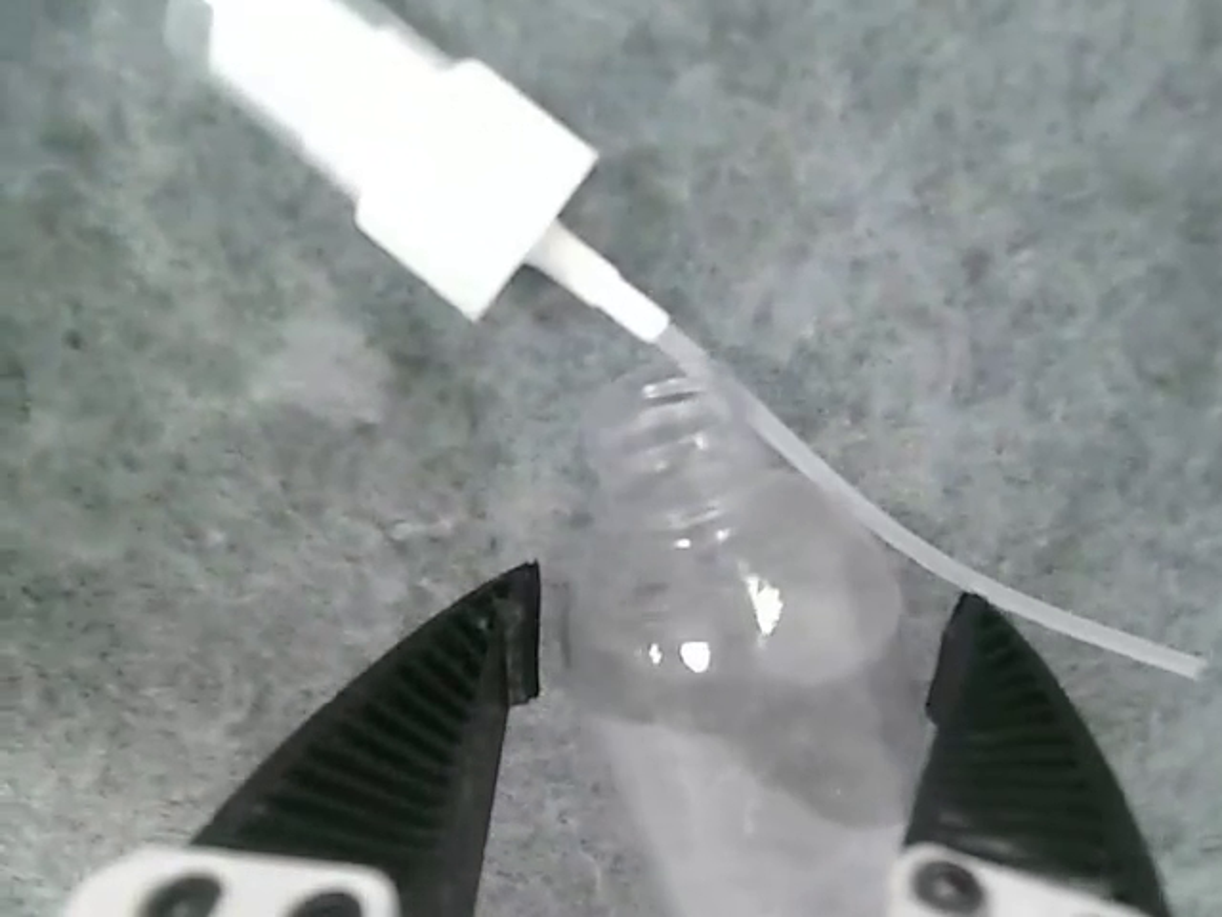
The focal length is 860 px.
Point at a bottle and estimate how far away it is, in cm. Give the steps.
Position in the image: (736, 673)
Edges: (564, 641), (896, 641)
Apparent size = 896 - 564 = 332 px
Actual size: about 5.2 cm
Distance = focal length * actual size / apparent size = 860 * 5.2 / 332 = 13.5 cm
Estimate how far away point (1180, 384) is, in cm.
11.4
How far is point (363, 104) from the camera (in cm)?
8.8
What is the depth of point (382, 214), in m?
0.09
